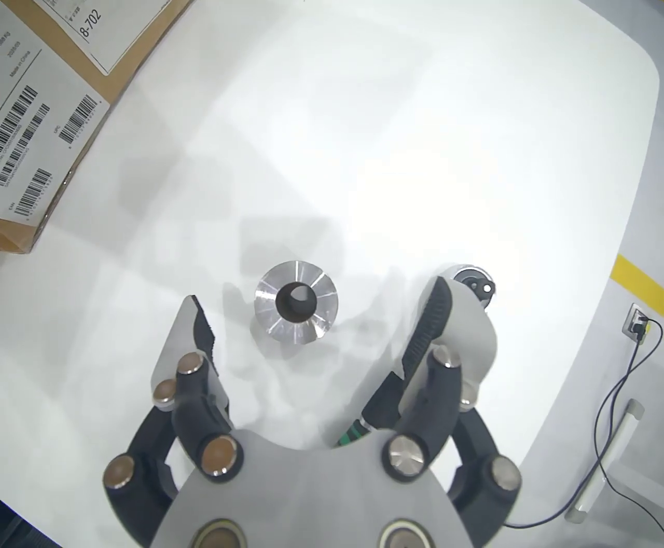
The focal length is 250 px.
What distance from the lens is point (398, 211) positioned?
0.560 ft

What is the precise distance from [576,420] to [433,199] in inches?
42.79

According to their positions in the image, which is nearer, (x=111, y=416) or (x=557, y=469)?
(x=111, y=416)

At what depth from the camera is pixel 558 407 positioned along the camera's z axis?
75.2 centimetres

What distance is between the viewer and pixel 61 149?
0.506 ft

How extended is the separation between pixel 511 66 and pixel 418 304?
0.197 metres

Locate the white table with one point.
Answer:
(415, 130)

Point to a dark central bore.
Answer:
(295, 303)

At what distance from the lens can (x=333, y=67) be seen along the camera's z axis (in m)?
0.170

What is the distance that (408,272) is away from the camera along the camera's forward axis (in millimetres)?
175

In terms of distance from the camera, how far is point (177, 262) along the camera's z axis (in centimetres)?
17.5

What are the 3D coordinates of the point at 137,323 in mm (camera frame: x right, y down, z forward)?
(-127, 28, 178)

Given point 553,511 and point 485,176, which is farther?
point 553,511

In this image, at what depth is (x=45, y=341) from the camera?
173mm

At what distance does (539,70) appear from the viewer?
0.167m

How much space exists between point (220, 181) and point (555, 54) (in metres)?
0.280

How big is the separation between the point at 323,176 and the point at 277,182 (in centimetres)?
3.2

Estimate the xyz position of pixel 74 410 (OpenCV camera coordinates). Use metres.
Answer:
(-0.179, 0.092, 0.181)
